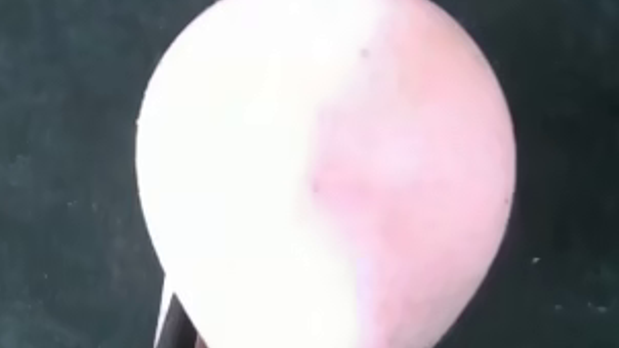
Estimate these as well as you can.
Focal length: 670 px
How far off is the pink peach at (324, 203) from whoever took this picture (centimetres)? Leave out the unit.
7.7
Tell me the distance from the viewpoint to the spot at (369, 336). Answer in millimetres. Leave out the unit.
78
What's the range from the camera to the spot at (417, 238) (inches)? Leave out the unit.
3.2
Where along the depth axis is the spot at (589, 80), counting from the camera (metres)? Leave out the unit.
0.116
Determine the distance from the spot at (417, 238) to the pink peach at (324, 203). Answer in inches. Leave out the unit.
0.5
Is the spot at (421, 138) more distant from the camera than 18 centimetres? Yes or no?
No.
